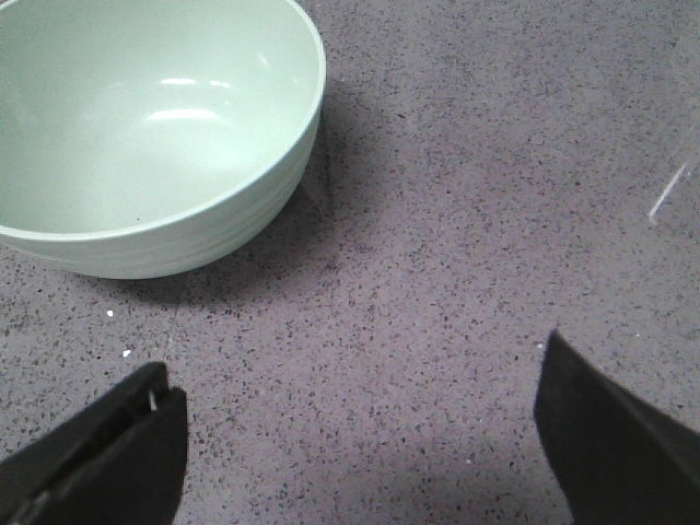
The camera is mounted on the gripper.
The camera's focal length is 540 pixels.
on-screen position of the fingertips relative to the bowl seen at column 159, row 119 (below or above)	Below.
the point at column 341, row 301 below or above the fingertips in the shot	Above.
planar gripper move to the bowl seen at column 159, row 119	Left 5.0 inches, up 1.0 inches.
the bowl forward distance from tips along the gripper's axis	10.3 inches.
